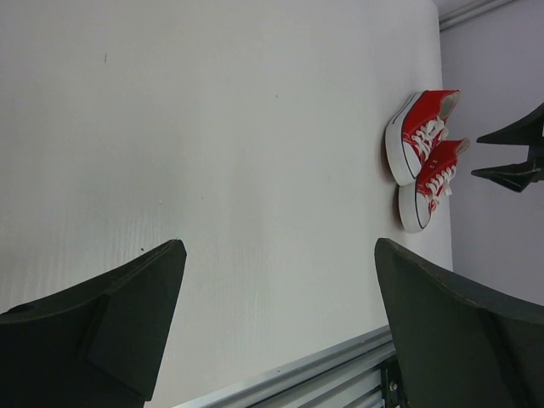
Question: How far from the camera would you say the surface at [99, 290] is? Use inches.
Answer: 3.5 inches

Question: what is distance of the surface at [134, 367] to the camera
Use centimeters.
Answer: 9.9 centimeters

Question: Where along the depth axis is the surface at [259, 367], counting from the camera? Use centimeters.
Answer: 33.4 centimeters

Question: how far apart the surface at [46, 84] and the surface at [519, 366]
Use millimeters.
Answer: 276 millimeters

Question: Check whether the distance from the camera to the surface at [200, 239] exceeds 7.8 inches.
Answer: yes

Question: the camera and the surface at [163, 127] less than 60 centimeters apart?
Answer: yes

